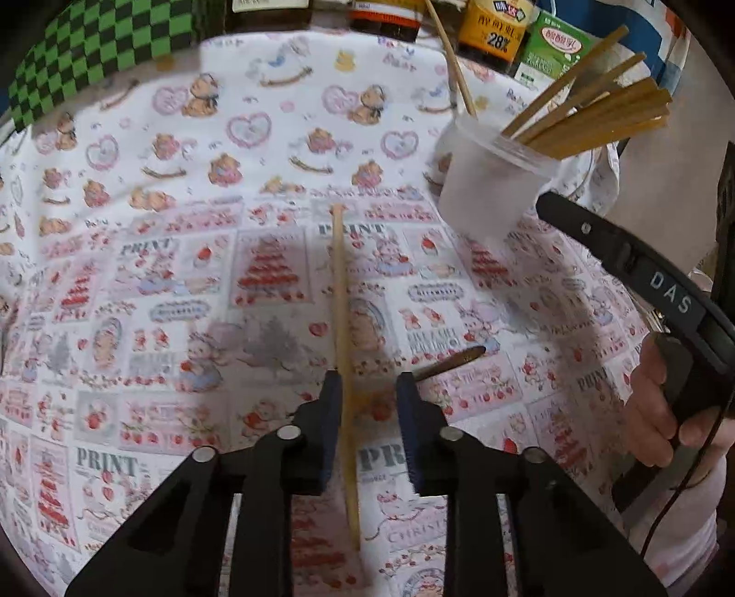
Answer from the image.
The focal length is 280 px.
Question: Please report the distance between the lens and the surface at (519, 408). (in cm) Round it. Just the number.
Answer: 15

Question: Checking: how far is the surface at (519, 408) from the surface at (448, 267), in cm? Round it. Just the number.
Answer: 12

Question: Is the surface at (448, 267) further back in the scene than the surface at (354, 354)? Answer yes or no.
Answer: yes

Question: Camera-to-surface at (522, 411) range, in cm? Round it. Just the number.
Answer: 15

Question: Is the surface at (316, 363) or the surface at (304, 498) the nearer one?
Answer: surface at (304, 498)

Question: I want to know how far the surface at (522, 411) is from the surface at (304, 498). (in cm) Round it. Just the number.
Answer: 14

